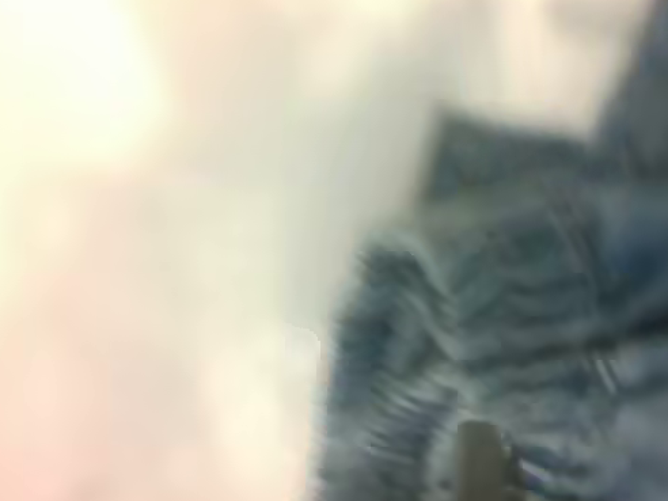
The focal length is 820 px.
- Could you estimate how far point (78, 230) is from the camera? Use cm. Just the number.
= 31.5
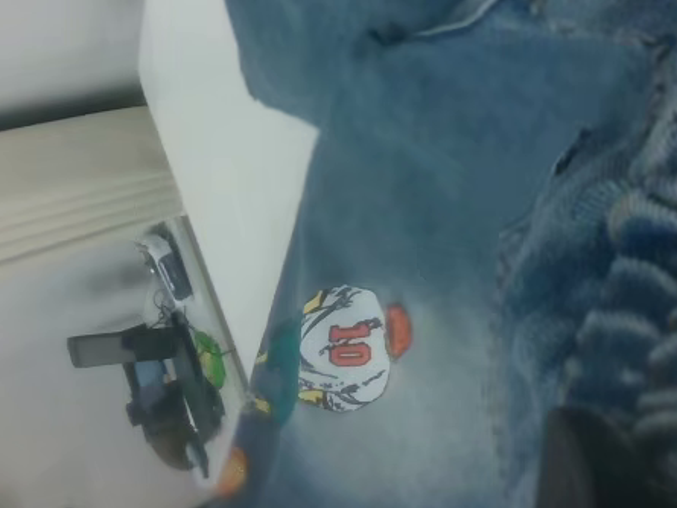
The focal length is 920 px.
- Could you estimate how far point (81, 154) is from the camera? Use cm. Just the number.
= 107.7
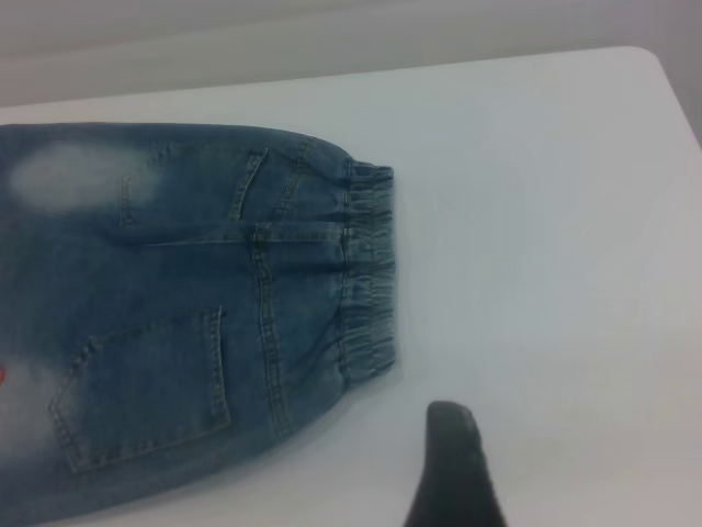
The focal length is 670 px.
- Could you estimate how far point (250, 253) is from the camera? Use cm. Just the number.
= 56.0
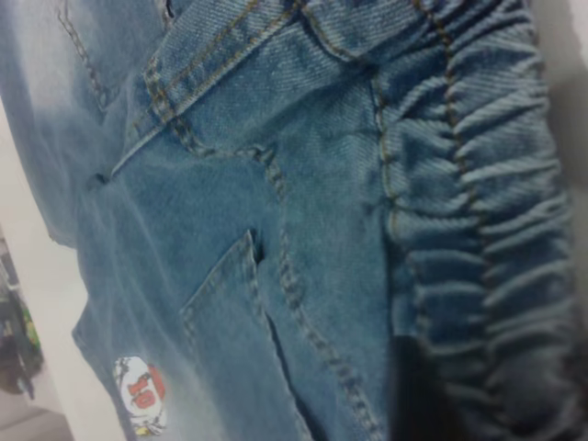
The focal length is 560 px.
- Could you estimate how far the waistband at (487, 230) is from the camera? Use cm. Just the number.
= 14.1
